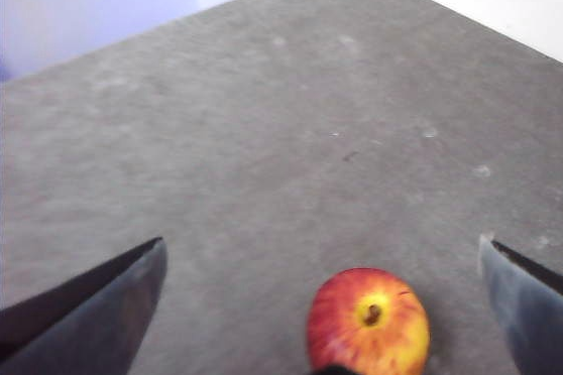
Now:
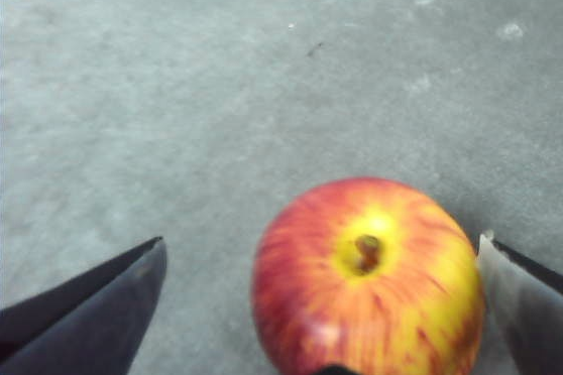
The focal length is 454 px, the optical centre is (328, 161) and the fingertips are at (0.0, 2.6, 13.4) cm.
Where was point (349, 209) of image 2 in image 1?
[368, 287]
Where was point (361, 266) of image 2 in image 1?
[369, 320]
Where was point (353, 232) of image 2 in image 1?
[368, 301]
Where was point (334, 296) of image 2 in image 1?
[354, 335]
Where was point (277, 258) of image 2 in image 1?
[325, 308]
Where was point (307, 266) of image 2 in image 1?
[341, 316]
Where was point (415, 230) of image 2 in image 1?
[399, 307]
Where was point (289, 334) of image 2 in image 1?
[327, 350]
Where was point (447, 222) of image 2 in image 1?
[417, 306]
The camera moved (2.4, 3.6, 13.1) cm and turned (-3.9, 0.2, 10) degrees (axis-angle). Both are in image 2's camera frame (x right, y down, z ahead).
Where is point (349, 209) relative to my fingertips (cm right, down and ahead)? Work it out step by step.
Same point in image 1: (368, 287)
Lens distortion: small
With the camera's turn undone = (368, 287) rotated by (3.9, -0.2, -10) degrees = (384, 246)
Shift in y = 246 - 209 = 37 px
Pixels from centre = 246 - 161 = 85 px
Depth = (focal length · move down - pixels from centre · move ahead) / shift = (454 · 3.6 - 85 · 13.1) / 37 = (1634.4 - 1113.5) / 37 = 520.9 / 37 = 14.1 cm
Right of the camera = (x - centre x) · depth / focal length = (349 - 328) · 14.1 / 454 = 0.7 cm
Down from the camera = (y - centre y) · depth / focal length = (209 - 161) · 14.1 / 454 = 1.5 cm
Offset = (right, down, depth) - fingertips = (0.7, 1.5, 14.1) - (0.0, 2.6, 13.4) = (0.7, -1.1, 0.7) cm
Would closing now pinch that exact spot? maybe
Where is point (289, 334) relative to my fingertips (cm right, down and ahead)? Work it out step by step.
Same point in image 1: (327, 350)
Lens distortion: small
With the camera's turn undone = (327, 350) rotated by (3.9, -0.2, -10) degrees = (355, 312)
Shift in x = 355 - 289 = 66 px
Pixels from centre = 355 - 328 = 27 px
Depth = (focal length · move right - pixels from centre · move ahead) / shift = (454 · 2.4 - 27 · 13.1) / 66 = (1089.6 - 353.7) / 66 = 735.9 / 66 = 11.2 cm
Right of the camera = (x - centre x) · depth / focal length = (289 - 328) · 11.2 / 454 = -1.0 cm
Down from the camera = (y - centre y) · depth / focal length = (334 - 161) · 11.2 / 454 = 4.3 cm
Offset = (right, down, depth) - fingertips = (-1.0, 4.3, 11.2) - (0.0, 2.6, 13.4) = (-1.0, 1.7, -2.2) cm
Would closing now pinch that exact spot? maybe
